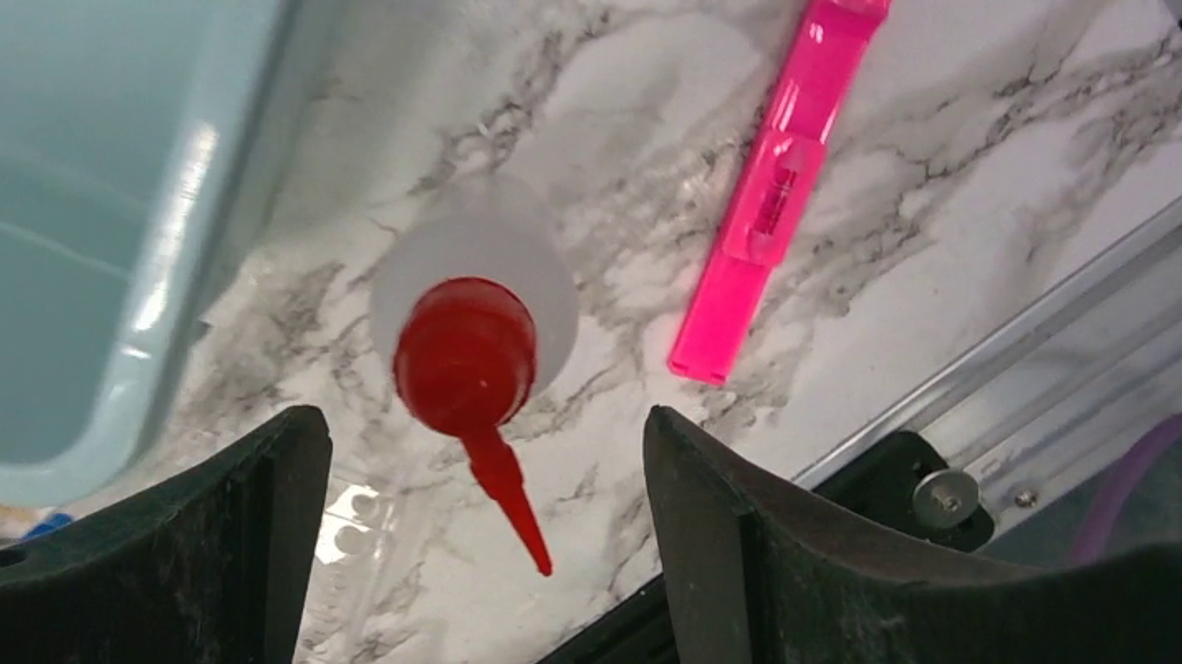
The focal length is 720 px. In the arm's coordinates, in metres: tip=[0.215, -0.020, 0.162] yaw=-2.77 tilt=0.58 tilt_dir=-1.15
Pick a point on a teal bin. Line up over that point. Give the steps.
Teal bin: pixel (58, 75)
Spot straight below the gripper: (485, 416)
Offset right in the picture ≈ -0.168 m
Offset up in the picture ≈ 0.078 m
Picture right, in the arm's axes = (cos(yaw), sin(yaw)) = (cos(-2.77), sin(-2.77)) = (-0.932, -0.363)
Picture up, in the arm's axes = (-sin(yaw), cos(yaw)) = (0.363, -0.932)
Move = offset right × picture right + offset up × picture up = -0.168 × (-0.932, -0.363) + 0.078 × (0.363, -0.932) = (0.185, -0.012) m
Target = tip + move = (0.215, -0.020) + (0.185, -0.012) = (0.400, -0.032) m
Length of the move = √(0.185² + (-0.012)²) = 0.185 m
Lined up to begin with (within 0.02 m)? 0.185 ≥ 0.02, so no
